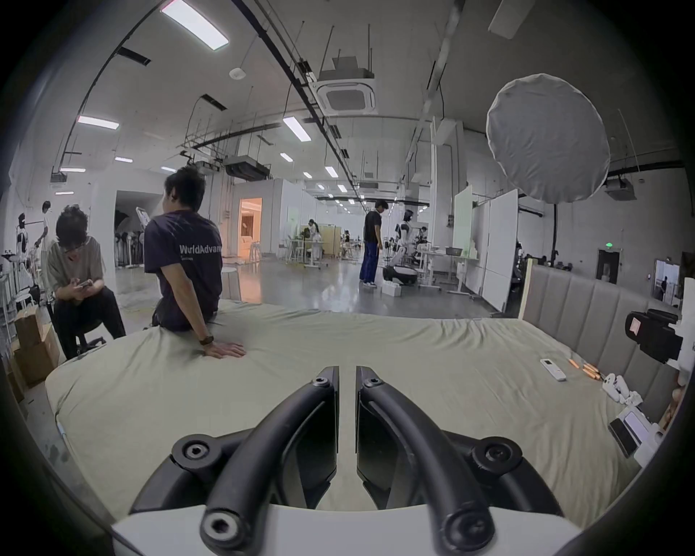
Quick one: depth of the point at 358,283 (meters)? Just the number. 4.143
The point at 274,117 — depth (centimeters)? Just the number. 438.8
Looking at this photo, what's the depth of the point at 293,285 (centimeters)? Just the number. 380.9
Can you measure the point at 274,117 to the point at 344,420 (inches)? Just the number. 260.5
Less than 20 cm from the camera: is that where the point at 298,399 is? Yes.
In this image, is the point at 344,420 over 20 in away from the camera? No.
